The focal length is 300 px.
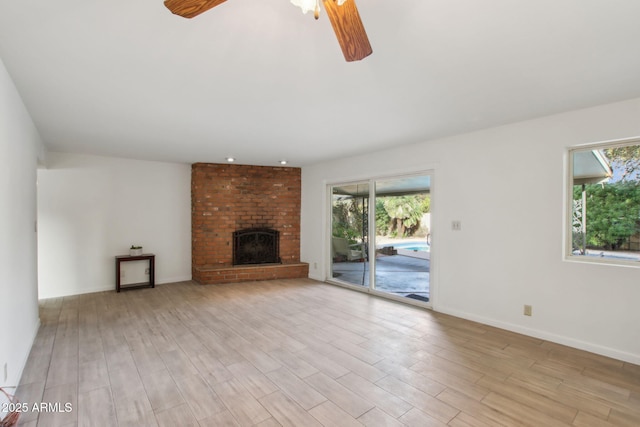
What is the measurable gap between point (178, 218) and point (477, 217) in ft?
16.9

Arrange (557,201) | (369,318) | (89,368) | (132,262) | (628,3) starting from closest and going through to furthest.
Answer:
(628,3)
(89,368)
(557,201)
(369,318)
(132,262)

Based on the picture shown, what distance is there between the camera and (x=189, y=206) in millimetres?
5898

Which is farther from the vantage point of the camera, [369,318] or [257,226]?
[257,226]

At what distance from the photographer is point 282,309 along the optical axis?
4004 mm

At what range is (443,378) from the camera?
7.64 feet

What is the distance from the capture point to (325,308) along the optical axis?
406cm

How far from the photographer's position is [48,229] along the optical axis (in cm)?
462

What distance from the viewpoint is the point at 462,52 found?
71.5 inches

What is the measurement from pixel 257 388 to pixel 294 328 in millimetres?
1160

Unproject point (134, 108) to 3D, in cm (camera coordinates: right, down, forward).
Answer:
(-175, -99, 279)

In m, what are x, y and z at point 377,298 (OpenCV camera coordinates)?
(0.89, 1.31, 4.58)

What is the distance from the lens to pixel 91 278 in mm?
4949

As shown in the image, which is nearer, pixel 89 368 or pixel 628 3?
pixel 628 3

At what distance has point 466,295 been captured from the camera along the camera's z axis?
365 centimetres

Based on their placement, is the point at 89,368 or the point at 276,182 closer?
the point at 89,368

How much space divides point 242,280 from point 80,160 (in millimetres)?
3351

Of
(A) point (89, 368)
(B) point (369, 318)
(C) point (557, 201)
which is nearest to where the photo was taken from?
(A) point (89, 368)

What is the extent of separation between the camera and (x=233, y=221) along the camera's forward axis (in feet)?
19.2

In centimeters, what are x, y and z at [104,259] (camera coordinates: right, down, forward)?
(-369, 79, 507)

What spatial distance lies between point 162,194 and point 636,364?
6.67 m

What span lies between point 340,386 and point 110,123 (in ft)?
11.5

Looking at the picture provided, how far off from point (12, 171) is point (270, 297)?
10.6 ft
